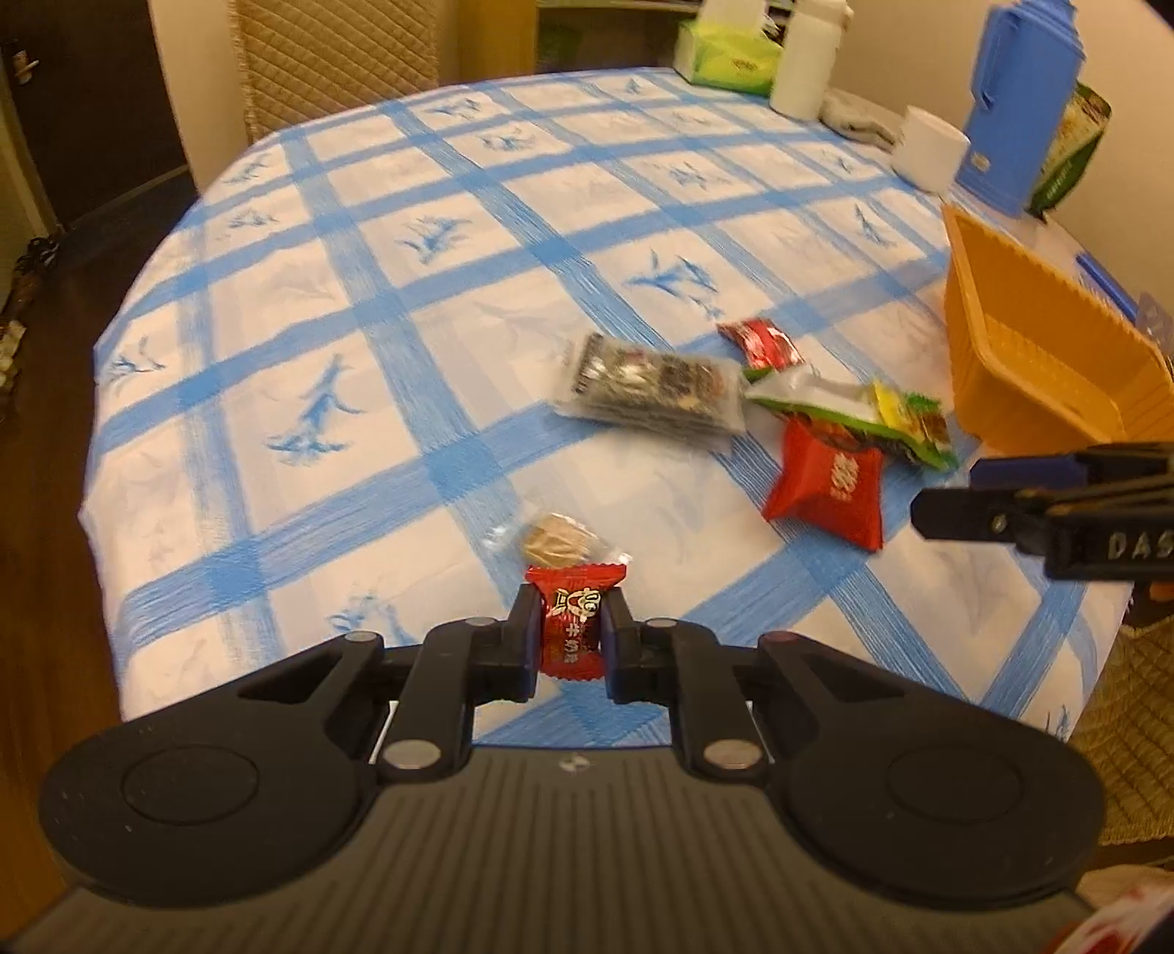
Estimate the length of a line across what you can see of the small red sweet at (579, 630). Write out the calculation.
Physical span ≈ 3.2 cm
Edge pixels: (575, 565), (583, 680)
Span in pixels = √((583 − 575)² + (680 − 565)²) = 115 px
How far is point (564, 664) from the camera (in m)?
0.14
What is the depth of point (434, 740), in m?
0.06
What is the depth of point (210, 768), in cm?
4.8
